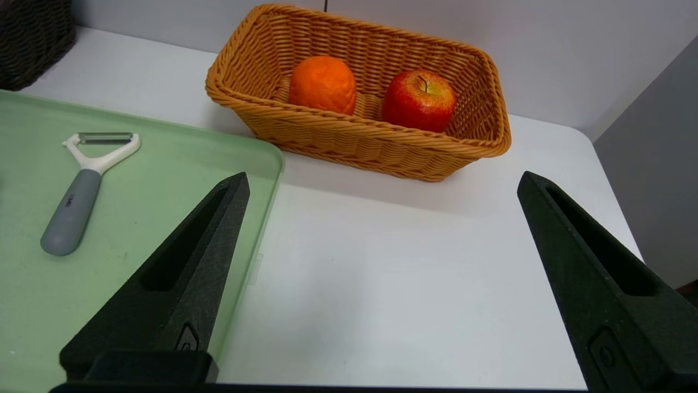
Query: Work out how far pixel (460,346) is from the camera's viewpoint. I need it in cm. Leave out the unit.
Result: 29.4
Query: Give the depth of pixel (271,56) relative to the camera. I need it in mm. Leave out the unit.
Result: 433
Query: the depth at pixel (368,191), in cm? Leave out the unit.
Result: 38.1
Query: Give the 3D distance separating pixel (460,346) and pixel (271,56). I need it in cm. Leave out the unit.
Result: 37.9
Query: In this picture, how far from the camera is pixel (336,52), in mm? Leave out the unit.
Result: 450
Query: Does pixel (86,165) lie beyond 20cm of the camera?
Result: yep
